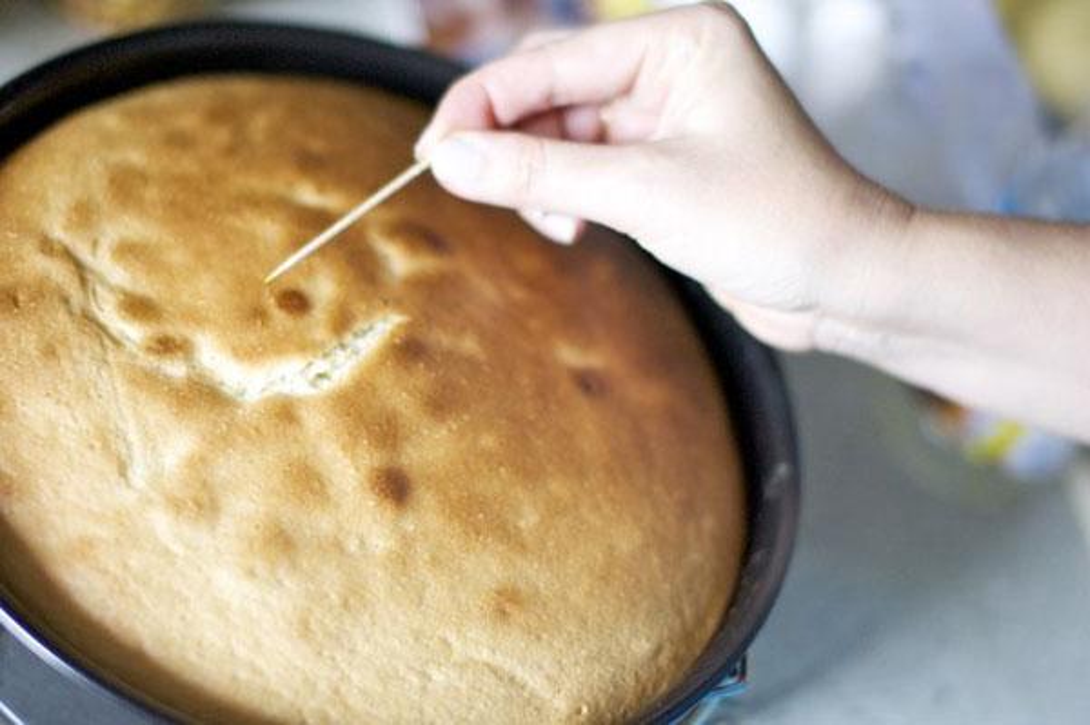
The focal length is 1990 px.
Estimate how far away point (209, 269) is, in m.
0.502
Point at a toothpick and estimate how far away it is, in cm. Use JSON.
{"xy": [349, 218], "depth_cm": 51.4}
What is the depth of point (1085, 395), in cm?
56.0
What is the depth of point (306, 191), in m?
0.535
